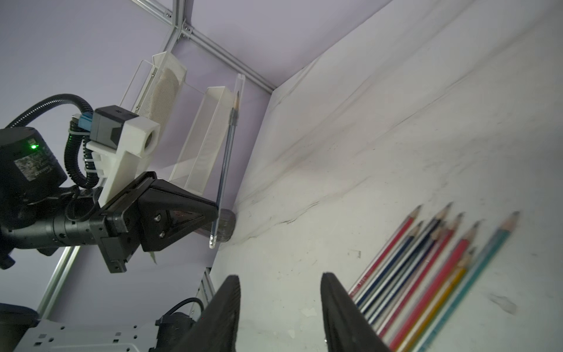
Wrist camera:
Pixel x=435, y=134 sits 9 in from the camera.
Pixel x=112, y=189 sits 8 in from the camera.
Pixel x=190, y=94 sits 28 in from the camera.
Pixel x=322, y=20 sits 20 in from the camera.
